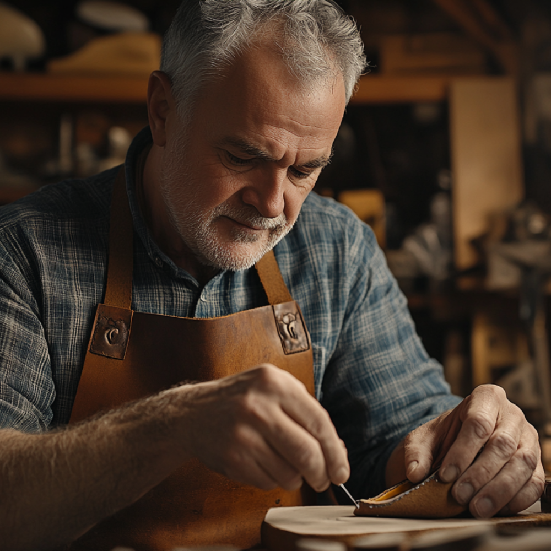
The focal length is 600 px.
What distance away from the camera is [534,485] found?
1.00m

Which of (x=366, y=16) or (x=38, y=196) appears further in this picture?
(x=366, y=16)

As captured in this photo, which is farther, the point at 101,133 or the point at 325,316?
the point at 101,133

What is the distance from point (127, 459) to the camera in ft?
2.89

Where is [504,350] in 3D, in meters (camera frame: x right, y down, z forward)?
(1.02, 0.34, 2.68)

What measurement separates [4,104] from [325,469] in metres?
2.60

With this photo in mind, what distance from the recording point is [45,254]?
4.07 feet

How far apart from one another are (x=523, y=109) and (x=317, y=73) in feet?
6.55

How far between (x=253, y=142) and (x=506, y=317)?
1.98 metres

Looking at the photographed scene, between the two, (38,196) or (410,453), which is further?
(38,196)

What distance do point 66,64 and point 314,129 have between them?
1846 mm

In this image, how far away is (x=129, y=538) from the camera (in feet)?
3.83

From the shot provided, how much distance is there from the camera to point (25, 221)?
125 centimetres

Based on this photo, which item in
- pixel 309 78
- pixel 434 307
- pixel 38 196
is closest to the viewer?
pixel 309 78

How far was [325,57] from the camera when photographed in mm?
1181

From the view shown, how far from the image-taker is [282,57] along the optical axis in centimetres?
112

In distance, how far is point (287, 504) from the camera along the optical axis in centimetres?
130

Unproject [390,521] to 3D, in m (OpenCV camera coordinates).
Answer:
(0.18, 0.37, 0.91)

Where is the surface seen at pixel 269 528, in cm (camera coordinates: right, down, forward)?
(-1, 39, 92)

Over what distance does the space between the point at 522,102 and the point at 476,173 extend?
45 cm

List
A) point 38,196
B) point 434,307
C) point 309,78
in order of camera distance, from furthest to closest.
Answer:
point 434,307
point 38,196
point 309,78

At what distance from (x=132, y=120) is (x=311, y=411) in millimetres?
2449

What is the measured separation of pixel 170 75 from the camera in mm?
1261
